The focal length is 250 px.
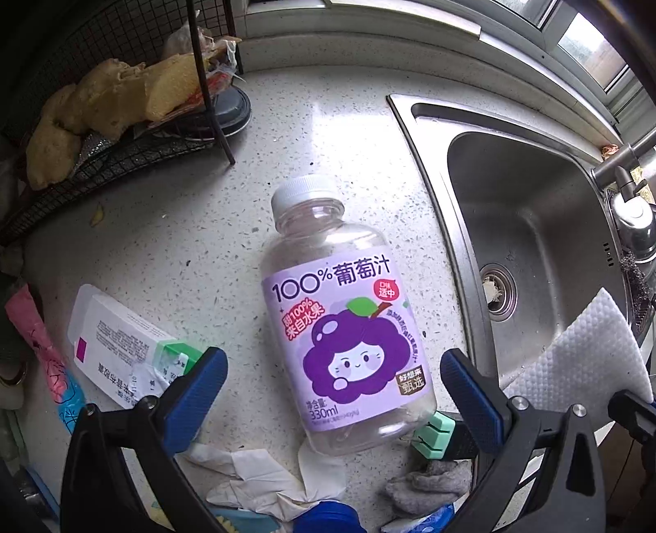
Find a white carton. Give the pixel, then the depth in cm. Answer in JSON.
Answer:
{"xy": [123, 349], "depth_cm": 10.6}

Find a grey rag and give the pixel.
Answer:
[431, 486]

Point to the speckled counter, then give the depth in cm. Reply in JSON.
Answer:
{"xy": [197, 246], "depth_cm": 14.8}

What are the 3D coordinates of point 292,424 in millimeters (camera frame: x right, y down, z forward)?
(-23, 91, 131)

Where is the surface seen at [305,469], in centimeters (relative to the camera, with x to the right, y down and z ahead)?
(-1.6, 11.9, 11.8)

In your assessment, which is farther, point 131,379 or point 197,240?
point 197,240

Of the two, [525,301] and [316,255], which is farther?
[525,301]

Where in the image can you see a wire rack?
(107, 160)

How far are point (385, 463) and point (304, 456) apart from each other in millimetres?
55

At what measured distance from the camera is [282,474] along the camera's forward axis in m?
0.116

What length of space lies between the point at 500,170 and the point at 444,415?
1.013ft

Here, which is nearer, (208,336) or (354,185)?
(208,336)

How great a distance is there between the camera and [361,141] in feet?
0.585

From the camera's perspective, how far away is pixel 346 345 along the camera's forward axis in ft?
0.306

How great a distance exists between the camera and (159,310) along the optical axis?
0.137 metres

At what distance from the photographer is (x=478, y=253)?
37.1cm

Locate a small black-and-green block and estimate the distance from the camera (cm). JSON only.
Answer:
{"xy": [437, 433], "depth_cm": 11.5}

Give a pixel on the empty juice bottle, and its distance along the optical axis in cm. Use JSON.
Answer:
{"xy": [345, 312], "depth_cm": 9.6}

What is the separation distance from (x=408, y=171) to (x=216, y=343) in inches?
7.22

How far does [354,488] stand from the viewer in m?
0.122

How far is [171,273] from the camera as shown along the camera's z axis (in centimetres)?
14.3

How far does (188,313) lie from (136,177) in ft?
0.436

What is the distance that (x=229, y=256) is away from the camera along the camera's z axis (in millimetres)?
149
